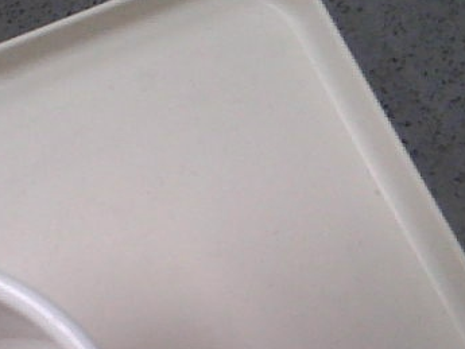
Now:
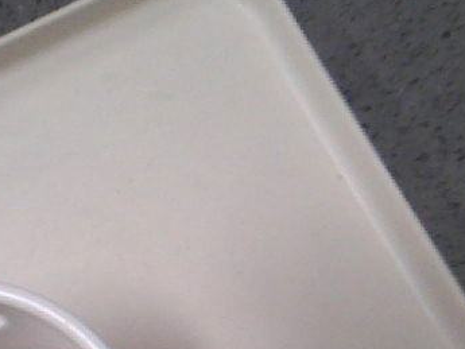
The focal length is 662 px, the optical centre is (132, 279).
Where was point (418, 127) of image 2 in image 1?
[458, 146]
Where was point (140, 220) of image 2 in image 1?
[170, 223]
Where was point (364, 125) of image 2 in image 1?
[404, 141]
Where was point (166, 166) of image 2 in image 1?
[199, 169]
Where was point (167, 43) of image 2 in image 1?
[206, 45]
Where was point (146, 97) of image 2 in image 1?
[182, 98]
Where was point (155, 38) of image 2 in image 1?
[194, 39]
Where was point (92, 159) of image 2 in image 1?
[123, 158]
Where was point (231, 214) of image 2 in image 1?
[263, 223]
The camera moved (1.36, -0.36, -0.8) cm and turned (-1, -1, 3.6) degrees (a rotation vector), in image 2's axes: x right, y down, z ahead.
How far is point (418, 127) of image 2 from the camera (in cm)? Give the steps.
Match in image 1: (458, 146)
Lens distortion: small
Without the rotation = (458, 146) rotated by (1, 1, -3.6) degrees = (464, 112)
Parallax in x = 464 - 418 = 46 px
Pixels from centre = 464 - 132 = 332 px
Depth = (focal length · move right - pixels from centre · move ahead) / parallax = (662 · 1.36 - 332 · (-0.8)) / 46 = (900.32 - (-265.6)) / 46 = 1165.92 / 46 = 25.3 cm
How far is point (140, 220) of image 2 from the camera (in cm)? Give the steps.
Match in image 1: (170, 223)
Lens distortion: small
Without the rotation = (170, 223) rotated by (1, 1, -3.6) degrees = (178, 209)
Parallax in x = 178 - 140 = 38 px
Pixels from centre = 178 - 132 = 46 px
Depth = (focal length · move right - pixels from centre · move ahead) / parallax = (662 · 1.36 - 46 · (-0.8)) / 38 = (900.32 - (-36.8)) / 38 = 937.12 / 38 = 24.7 cm
